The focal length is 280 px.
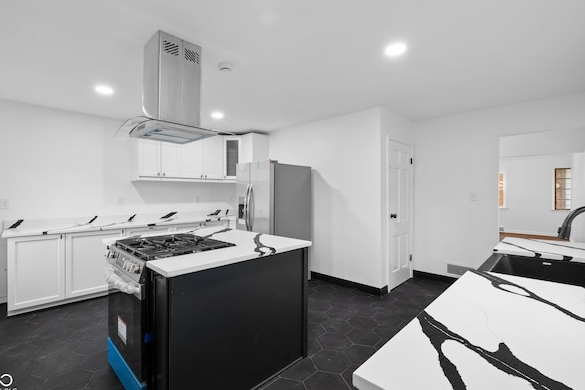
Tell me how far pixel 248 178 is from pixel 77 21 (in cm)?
254

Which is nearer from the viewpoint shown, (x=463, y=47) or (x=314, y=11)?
(x=314, y=11)

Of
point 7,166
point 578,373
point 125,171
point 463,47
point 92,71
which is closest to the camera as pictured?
point 578,373

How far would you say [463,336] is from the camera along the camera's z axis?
29.6 inches

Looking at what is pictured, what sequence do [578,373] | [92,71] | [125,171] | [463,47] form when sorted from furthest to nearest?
[125,171] > [92,71] > [463,47] > [578,373]

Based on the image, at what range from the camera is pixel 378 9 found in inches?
65.0

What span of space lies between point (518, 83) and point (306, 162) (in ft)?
8.51

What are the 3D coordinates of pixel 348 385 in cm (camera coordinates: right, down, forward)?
(37, 127, 193)

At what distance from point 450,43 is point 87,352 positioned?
11.9 ft

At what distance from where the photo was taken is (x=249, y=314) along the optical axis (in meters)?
1.85

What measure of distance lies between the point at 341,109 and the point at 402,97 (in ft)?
2.47

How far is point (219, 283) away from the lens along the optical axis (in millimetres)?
1687

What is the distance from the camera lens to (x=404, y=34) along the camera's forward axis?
6.27 feet

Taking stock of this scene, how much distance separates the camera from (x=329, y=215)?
13.2 ft

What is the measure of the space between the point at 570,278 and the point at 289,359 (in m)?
1.83

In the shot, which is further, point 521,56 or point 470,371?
point 521,56

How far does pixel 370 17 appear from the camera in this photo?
1.73 m

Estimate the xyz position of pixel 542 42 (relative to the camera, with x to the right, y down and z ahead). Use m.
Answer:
(1.78, -1.09, 2.01)

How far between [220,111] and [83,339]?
2.79 meters

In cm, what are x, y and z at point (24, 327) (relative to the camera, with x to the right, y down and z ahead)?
(-252, 124, 269)

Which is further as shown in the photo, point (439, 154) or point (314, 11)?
point (439, 154)

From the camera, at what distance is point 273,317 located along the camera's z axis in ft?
6.53

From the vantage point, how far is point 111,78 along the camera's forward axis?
262cm
